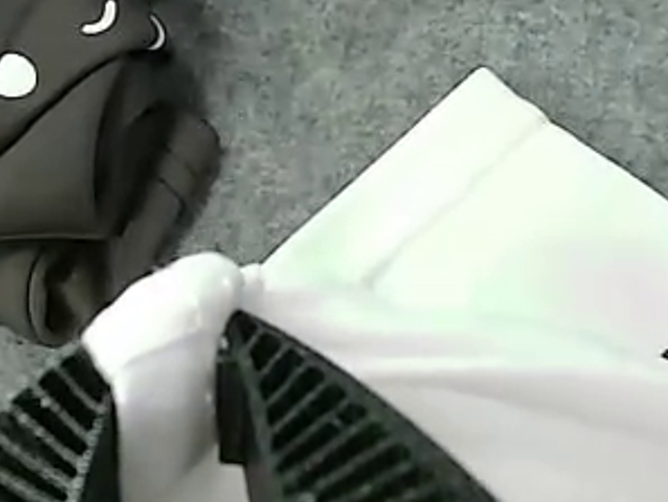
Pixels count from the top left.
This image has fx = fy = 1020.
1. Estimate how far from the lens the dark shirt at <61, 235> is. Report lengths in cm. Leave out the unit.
22.7
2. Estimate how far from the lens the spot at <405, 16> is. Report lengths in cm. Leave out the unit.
24.6
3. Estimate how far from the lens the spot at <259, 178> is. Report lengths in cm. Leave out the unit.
24.4
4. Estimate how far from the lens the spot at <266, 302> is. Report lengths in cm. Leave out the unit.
14.2
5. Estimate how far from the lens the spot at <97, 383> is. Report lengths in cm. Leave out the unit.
11.5
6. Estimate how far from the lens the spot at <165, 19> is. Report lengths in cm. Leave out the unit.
25.1
